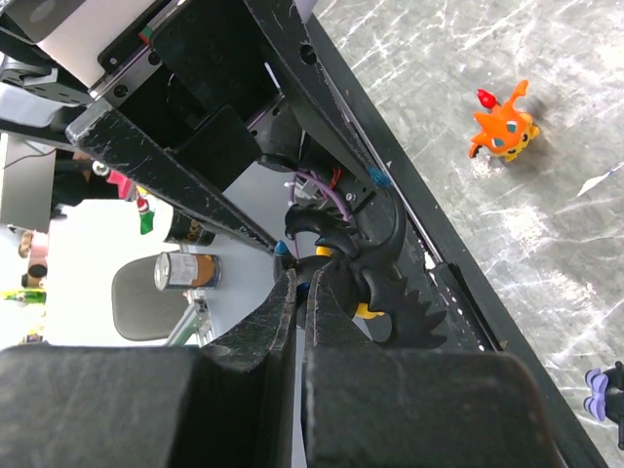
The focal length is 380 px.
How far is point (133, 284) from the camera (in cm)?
149.2
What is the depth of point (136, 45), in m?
0.152
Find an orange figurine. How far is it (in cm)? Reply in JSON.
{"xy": [510, 129], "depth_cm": 30.0}
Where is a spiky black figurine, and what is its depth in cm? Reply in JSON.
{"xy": [361, 267], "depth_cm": 16.9}
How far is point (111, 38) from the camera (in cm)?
14.7
